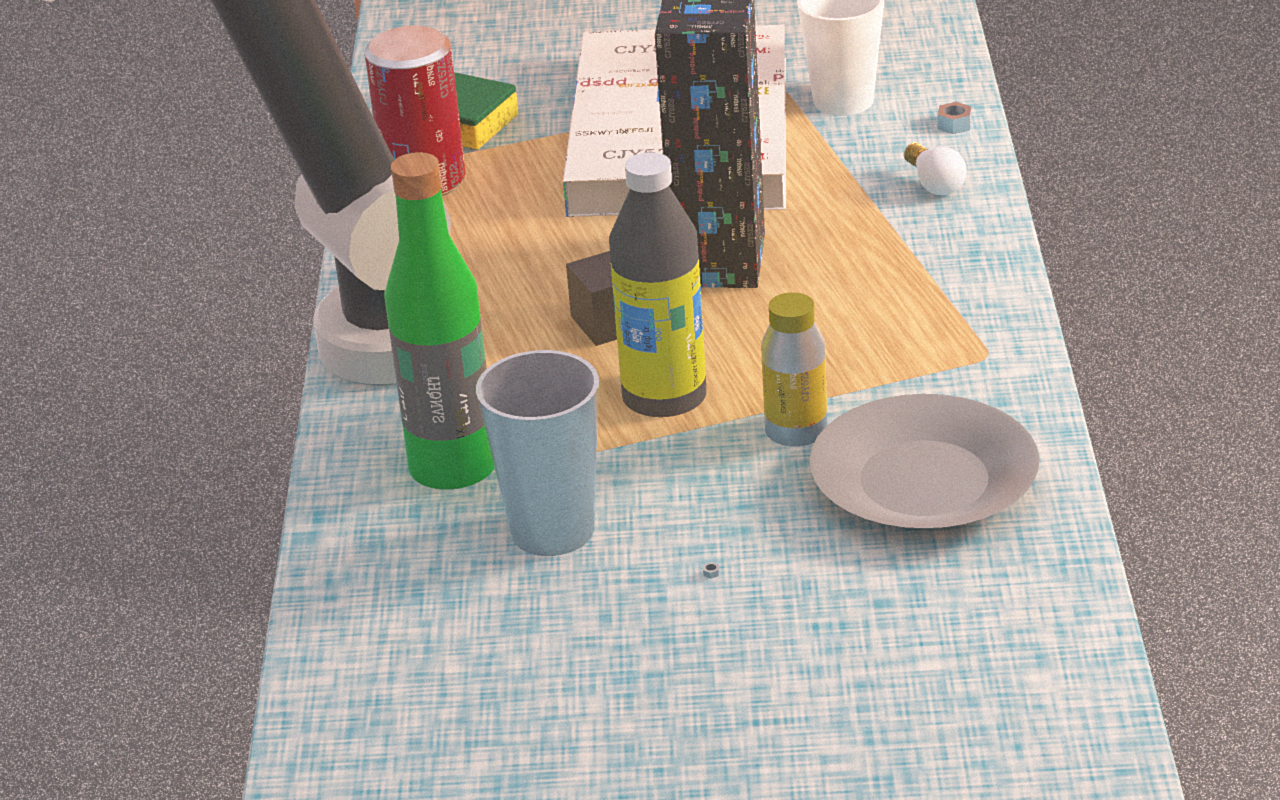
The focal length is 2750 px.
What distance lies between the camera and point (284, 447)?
3230 mm

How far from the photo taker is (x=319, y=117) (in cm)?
181.5

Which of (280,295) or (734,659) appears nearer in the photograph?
(734,659)

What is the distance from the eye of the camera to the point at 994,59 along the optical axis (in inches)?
153.81

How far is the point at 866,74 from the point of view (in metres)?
2.194

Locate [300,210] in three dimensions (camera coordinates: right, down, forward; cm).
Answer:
(-23.6, -13.2, 191.6)

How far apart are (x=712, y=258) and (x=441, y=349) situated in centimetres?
30.2

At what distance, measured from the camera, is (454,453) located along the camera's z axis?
181.1cm

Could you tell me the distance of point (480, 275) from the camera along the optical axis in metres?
2.046

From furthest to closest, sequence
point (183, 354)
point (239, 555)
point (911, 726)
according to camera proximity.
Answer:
point (183, 354) → point (239, 555) → point (911, 726)

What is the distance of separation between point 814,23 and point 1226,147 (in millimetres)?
1630

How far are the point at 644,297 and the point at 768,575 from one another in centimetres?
21.7

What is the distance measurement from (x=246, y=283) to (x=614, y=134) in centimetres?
147.7

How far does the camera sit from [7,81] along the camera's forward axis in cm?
404.9

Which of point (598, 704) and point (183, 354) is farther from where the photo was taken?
point (183, 354)

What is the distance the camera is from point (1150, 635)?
2849 millimetres

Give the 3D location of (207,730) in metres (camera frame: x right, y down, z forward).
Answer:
(-0.444, 0.339, 2.822)
